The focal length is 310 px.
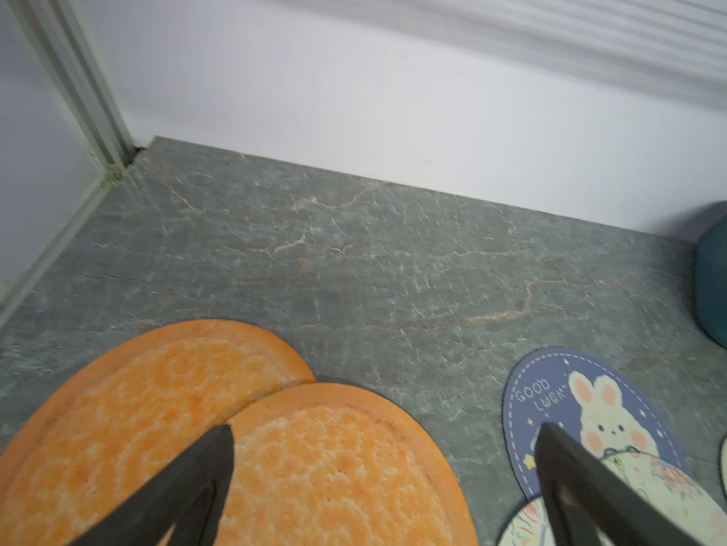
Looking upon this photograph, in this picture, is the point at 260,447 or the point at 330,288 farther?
the point at 330,288

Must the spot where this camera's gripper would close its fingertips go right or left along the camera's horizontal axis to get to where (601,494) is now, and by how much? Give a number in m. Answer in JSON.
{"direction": "right", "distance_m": 0.049}

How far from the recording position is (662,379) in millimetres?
320

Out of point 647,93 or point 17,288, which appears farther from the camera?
point 647,93

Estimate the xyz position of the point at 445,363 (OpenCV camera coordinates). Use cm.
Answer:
(8.0, 8.2, 29.3)

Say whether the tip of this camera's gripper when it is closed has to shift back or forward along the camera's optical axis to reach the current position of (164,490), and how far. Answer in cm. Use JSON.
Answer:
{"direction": "back", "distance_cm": 2.5}

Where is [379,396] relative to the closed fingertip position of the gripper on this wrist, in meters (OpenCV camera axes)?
(0.010, 0.049, 0.166)

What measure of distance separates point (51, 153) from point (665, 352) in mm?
700

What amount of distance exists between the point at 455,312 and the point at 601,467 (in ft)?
0.845

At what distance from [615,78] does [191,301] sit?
489mm

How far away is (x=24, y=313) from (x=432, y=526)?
36.1cm

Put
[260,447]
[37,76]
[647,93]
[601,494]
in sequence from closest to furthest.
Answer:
[601,494] → [260,447] → [37,76] → [647,93]

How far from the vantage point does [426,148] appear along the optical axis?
0.393 meters

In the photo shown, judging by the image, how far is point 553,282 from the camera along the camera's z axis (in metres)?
0.372

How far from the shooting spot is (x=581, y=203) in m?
0.440

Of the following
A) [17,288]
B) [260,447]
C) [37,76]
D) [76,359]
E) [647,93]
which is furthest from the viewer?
[647,93]

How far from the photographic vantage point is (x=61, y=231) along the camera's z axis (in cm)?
33.4

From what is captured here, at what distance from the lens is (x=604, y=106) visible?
1.119 ft

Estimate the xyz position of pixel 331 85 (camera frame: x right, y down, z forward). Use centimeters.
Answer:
(-3.6, -19.7, 34.3)

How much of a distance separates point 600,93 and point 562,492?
41.1 cm

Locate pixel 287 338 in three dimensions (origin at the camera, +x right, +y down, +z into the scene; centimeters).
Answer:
(-6.9, 5.6, 28.5)

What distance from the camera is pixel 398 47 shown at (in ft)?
1.026

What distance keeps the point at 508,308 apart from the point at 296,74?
13.33 inches

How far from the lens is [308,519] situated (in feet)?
0.691

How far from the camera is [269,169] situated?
40.3 cm

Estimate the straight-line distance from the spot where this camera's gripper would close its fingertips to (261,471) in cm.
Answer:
16.6

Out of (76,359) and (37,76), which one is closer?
(76,359)
